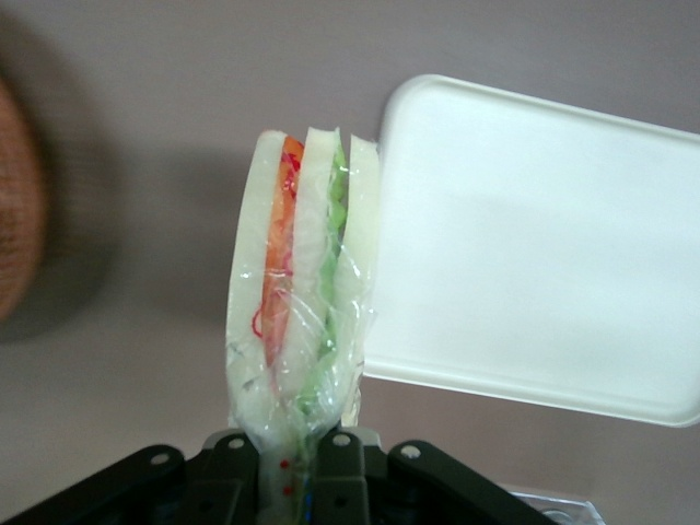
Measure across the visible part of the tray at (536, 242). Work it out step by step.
Real span: about 26.8 cm
Edge pixels: (519, 400), (568, 106)
Span in the image = sqrt((568 - 519)^2 + (400 - 106)^2) = 298 px
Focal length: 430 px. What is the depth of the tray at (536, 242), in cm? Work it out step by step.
Depth = focal length * real span / span in the image = 430 * 26.8 / 298 = 38.7 cm
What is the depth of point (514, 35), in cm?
31.9
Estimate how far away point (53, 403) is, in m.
0.417
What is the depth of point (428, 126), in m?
0.334
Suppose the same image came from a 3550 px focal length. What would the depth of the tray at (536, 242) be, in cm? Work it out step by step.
Depth = focal length * real span / span in the image = 3550 * 26.8 / 298 = 319.3 cm
